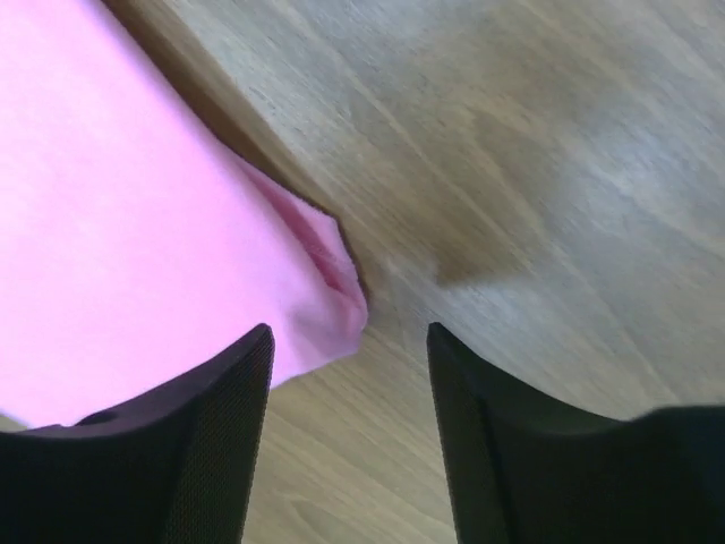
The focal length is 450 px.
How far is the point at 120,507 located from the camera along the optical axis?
6.1 centimetres

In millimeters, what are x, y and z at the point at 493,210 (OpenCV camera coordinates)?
(42, -21, 146)

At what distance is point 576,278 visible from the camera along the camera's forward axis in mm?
149

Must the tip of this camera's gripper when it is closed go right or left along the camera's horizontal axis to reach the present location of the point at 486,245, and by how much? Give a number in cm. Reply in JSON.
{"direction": "right", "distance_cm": 4.6}

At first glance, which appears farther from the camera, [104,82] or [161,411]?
[104,82]

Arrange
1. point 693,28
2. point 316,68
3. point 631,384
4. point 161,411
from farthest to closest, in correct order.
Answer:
point 631,384 > point 316,68 > point 693,28 > point 161,411

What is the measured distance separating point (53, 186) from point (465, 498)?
188mm

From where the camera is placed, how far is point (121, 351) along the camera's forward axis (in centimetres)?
21.3

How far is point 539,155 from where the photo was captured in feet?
0.440

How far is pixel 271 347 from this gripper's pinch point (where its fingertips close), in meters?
0.027

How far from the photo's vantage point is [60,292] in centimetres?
20.4

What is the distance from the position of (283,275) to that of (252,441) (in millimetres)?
66

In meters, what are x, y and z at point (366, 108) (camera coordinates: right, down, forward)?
(0.001, -0.053, 0.141)

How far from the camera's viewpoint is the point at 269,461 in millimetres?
239

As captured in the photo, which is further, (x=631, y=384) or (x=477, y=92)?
(x=631, y=384)

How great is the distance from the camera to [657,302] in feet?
0.478

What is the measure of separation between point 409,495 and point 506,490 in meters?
0.173

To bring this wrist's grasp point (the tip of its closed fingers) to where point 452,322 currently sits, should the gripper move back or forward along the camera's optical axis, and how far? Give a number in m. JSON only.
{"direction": "forward", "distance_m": 0.020}

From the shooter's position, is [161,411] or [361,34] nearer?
[161,411]

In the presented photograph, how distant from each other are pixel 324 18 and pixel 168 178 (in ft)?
0.262

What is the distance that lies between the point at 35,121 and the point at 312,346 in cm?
13.6

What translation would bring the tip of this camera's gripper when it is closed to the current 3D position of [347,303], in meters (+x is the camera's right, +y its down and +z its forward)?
(-0.002, -0.009, 0.023)

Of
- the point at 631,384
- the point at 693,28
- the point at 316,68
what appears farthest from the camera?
the point at 631,384

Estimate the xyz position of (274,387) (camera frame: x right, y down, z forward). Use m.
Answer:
(-0.041, 0.051, 0.204)

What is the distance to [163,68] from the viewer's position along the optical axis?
0.151 m

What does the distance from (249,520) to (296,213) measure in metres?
0.209

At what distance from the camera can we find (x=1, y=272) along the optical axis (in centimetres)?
20.6
